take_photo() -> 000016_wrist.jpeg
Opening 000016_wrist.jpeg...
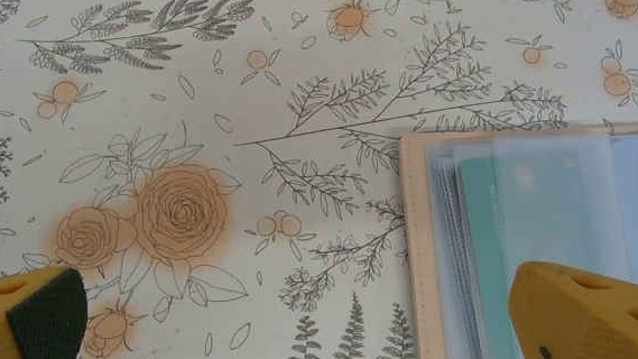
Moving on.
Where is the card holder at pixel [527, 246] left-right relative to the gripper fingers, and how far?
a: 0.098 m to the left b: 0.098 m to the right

b

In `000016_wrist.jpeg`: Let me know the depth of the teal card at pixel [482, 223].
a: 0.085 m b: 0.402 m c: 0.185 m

c

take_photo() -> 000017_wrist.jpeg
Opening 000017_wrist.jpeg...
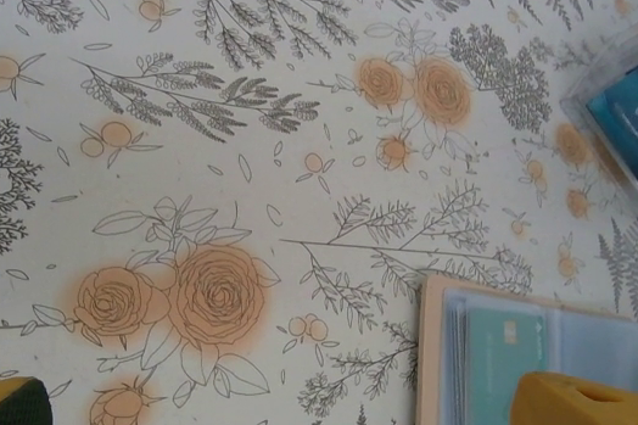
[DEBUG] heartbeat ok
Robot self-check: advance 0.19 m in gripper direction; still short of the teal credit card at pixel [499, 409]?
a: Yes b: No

b

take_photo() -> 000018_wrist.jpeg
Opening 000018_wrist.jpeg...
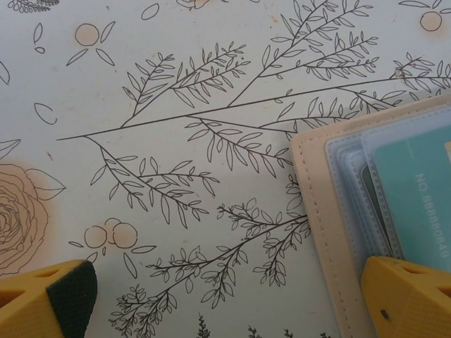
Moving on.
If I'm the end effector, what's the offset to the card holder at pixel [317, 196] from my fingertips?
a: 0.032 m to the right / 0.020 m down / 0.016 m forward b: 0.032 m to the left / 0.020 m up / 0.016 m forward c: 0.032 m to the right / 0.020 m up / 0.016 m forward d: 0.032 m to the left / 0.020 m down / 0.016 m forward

c

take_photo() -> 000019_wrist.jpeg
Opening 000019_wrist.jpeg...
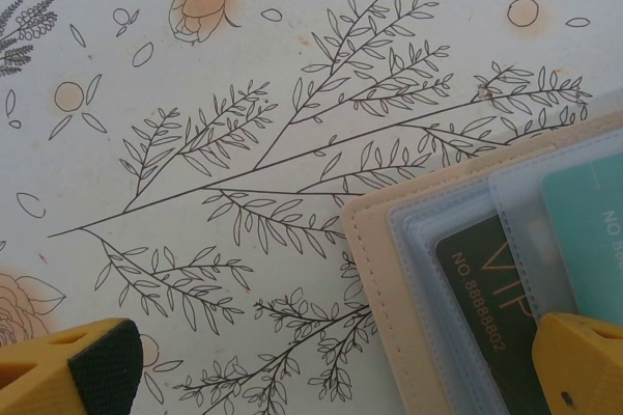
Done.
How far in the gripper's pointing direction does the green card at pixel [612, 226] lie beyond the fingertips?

0.013 m

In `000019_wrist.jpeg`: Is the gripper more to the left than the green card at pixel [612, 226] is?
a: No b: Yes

b

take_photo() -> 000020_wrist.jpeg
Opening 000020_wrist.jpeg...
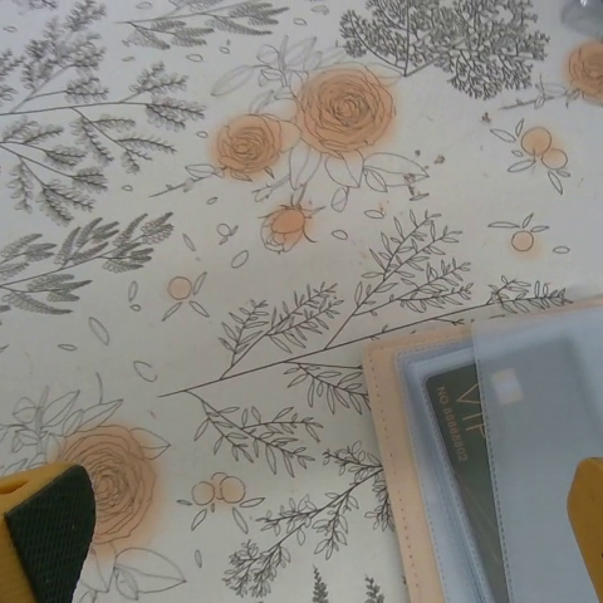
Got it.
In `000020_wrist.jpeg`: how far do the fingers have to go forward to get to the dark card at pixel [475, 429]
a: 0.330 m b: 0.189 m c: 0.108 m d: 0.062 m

d

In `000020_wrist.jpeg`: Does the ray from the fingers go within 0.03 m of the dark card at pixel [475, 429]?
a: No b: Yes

a

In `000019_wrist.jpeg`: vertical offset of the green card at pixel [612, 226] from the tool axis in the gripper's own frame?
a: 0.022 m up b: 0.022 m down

a

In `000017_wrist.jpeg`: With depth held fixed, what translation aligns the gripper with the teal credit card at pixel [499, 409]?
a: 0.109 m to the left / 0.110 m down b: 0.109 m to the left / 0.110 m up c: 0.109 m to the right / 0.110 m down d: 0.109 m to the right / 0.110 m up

c

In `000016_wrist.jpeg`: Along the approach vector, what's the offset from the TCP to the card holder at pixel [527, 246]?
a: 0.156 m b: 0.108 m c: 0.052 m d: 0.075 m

d

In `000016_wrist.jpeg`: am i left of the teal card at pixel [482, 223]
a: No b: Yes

b

